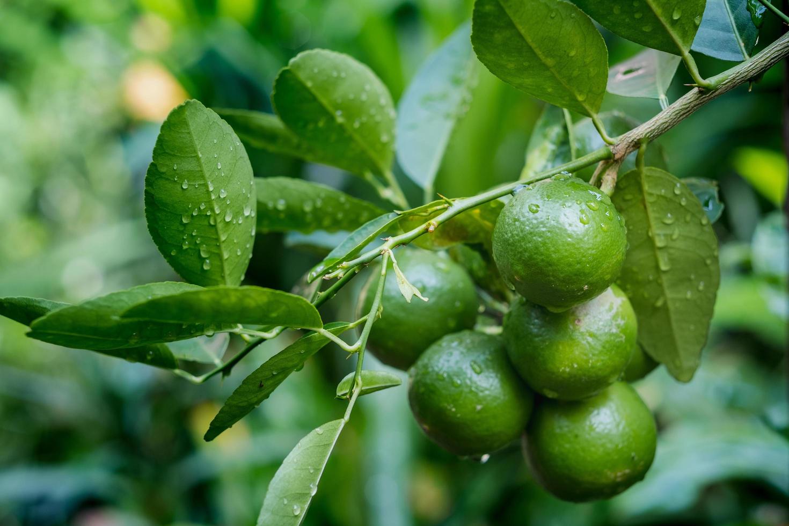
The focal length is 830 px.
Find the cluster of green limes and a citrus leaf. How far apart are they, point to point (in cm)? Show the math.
Cluster of green limes: at (530, 348), depth ≈ 28.5 cm
Citrus leaf: at (668, 267), depth ≈ 30.3 cm
Offset in the image plane ≈ 6.0 cm
Depth offset = 30.3 − 28.5 = 1.8 cm
Total distance = √(offset in the image plane² + depth offset²) = √(6.0² + 1.8²) = 6.3 cm
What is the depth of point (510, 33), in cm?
25.3
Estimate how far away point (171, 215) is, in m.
0.27
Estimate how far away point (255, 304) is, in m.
0.24
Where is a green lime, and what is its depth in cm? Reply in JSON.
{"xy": [559, 243], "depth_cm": 25.4}
